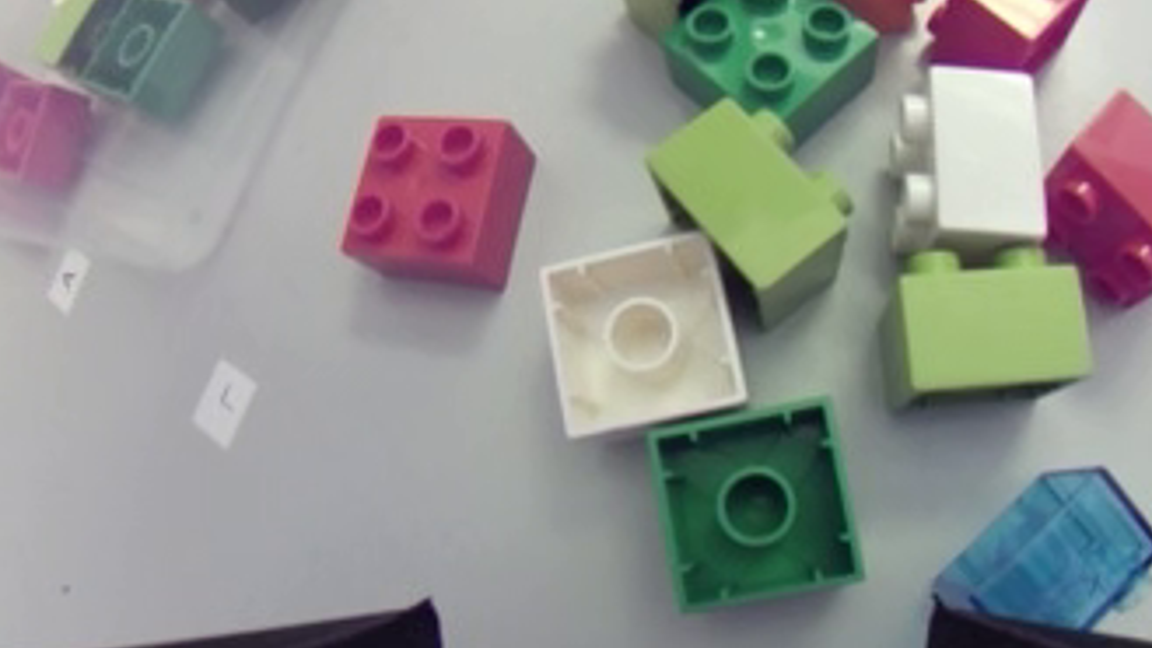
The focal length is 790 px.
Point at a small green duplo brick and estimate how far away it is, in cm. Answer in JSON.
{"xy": [751, 474], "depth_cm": 13.1}
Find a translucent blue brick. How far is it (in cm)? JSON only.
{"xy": [1059, 555], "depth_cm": 11.6}
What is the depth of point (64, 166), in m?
0.116
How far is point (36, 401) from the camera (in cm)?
18.4
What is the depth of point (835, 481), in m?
0.131
